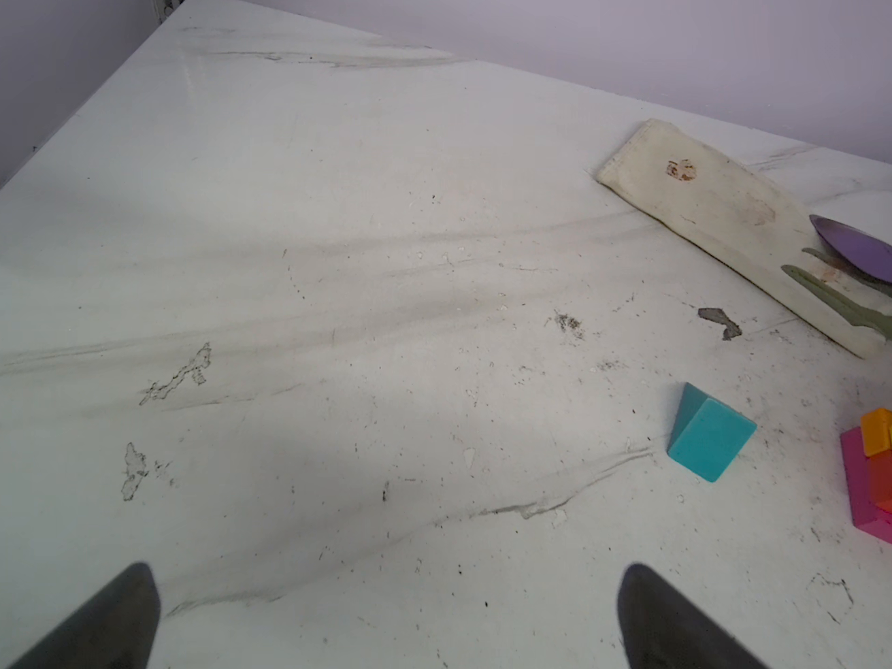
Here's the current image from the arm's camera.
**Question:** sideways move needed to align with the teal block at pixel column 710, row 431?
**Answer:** Right by 18.9 centimetres

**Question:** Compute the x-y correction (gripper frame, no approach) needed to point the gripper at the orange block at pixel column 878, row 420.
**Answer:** Right by 30.0 centimetres, down by 8.4 centimetres

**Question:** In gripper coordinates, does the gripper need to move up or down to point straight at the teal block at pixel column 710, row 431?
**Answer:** Down

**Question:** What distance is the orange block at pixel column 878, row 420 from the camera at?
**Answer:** 28.1 centimetres

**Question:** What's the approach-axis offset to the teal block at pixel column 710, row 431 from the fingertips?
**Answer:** 15.2 centimetres

